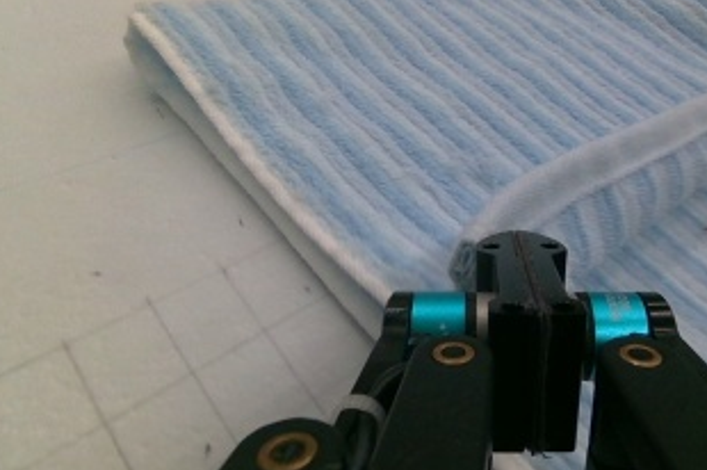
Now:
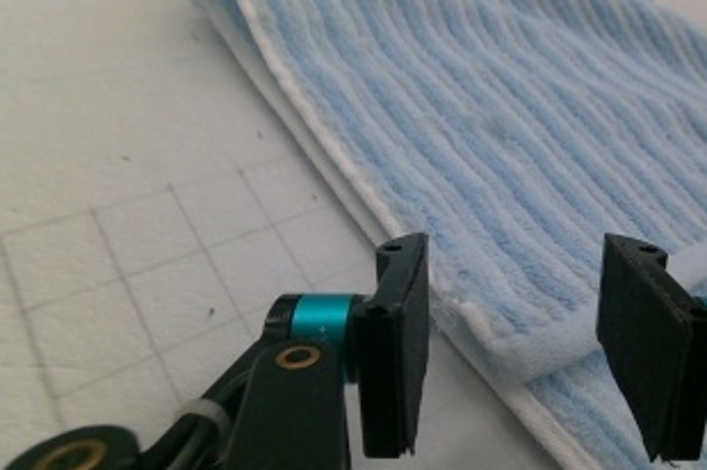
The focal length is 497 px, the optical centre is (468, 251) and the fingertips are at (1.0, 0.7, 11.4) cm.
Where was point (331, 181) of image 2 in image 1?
[317, 266]
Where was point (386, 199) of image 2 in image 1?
[378, 272]
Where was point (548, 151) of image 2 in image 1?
[539, 188]
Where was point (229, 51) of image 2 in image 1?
[190, 129]
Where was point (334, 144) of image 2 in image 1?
[310, 221]
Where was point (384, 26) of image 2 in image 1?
[344, 75]
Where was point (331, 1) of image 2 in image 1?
[282, 62]
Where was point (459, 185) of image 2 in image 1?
[452, 248]
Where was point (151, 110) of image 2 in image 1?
[119, 211]
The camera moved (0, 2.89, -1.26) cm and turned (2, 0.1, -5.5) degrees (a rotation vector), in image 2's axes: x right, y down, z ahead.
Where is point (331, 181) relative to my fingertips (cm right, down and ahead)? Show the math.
Match in image 1: (317, 266)
Lens distortion: small
Corrected for the turn = (317, 266) rotated by (-2, -0.1, 5.5) degrees = (314, 269)
Parallax in y = 269 - 181 = 88 px
Pixels from centre = 269 - 251 = 18 px
Depth = (focal length × move down - pixels from centre × move ahead) / parallax = (497 × 2.89 - 18 × (-1.26)) / 88 = (1436.33 - (-22.68)) / 88 = 1459.01 / 88 = 16.6 cm
Right of the camera = (x - centre x) × depth / focal length = (331 - 468) × 16.6 / 497 = -4.6 cm
Down from the camera = (y - centre y) × depth / focal length = (181 - 251) × 16.6 / 497 = -2.3 cm
Offset = (right, down, depth) - fingertips = (-4.6, -2.3, 16.6) - (1.0, 0.7, 11.4) = (-5.6, -3.0, 5.2) cm
Between the fingers? no
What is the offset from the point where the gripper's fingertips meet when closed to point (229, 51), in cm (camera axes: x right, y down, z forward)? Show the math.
Match in image 1: (190, 129)
Lens distortion: small
Corrected for the turn = (190, 129) rotated by (-2, -0.1, 5.5) degrees = (203, 121)
Parallax in y = 121 - 51 = 70 px
Pixels from centre = 121 - 251 = -130 px
Depth = (focal length × move down - pixels from centre × move ahead) / parallax = (497 × 2.89 - (-130) × (-1.26)) / 70 = (1436.33 - 163.8) / 70 = 1272.53 / 70 = 18.2 cm
Right of the camera = (x - centre x) × depth / focal length = (229 - 468) × 18.2 / 497 = -8.8 cm
Down from the camera = (y - centre y) × depth / focal length = (51 - 251) × 18.2 / 497 = -7.3 cm
Offset = (right, down, depth) - fingertips = (-8.8, -7.3, 18.2) - (1.0, 0.7, 11.4) = (-9.8, -8.0, 6.8) cm
Between the fingers? no
